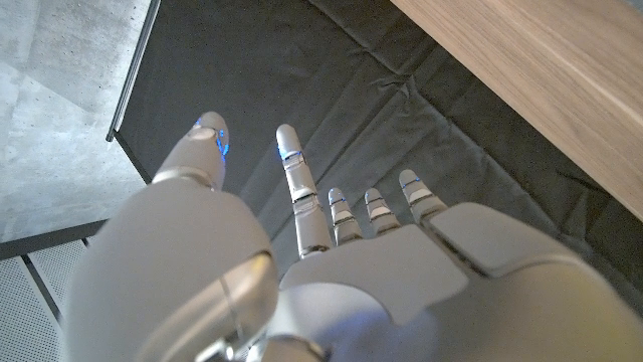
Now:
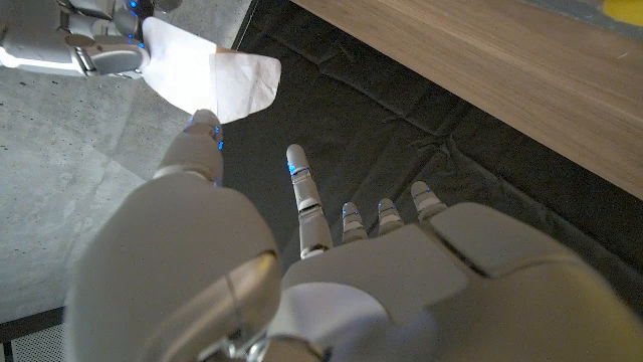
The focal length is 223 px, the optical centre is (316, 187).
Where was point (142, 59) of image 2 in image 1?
out of view
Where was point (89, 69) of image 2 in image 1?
out of view
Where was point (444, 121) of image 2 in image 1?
[408, 58]
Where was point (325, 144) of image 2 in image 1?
[287, 76]
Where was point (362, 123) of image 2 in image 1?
[327, 54]
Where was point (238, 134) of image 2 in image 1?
[189, 56]
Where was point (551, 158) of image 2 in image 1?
[495, 104]
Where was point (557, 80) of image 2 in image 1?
[508, 15]
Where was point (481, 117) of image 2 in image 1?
[443, 57]
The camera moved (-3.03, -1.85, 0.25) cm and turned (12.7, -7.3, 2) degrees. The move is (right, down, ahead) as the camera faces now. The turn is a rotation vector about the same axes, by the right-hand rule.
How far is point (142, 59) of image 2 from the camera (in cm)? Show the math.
Same point in image 1: out of view, so can't triangulate
Estimated depth ≈ 14.3 cm
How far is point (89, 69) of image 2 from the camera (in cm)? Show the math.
Same point in image 1: out of view, so can't triangulate
Estimated depth ≈ 13.1 cm
